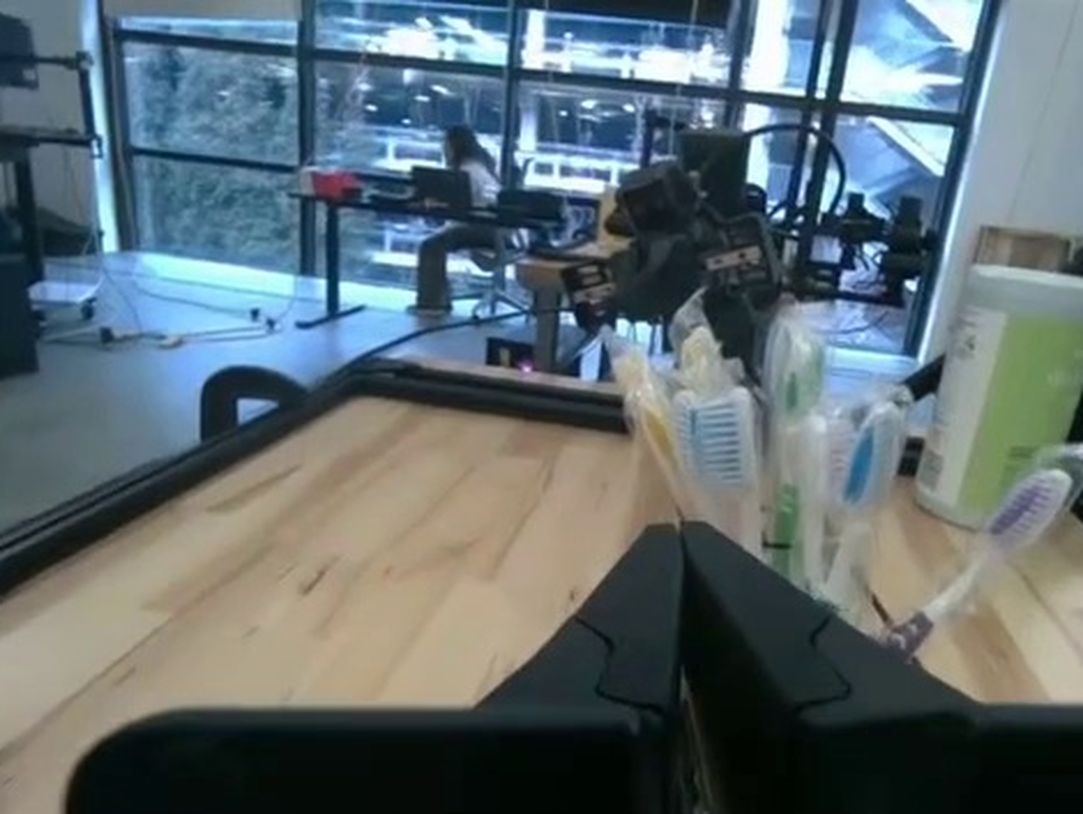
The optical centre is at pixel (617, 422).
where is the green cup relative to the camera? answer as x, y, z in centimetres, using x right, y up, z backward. (29.9, 2.1, -57.2)
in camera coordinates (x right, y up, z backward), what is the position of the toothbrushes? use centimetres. (3.2, -0.6, -22.7)
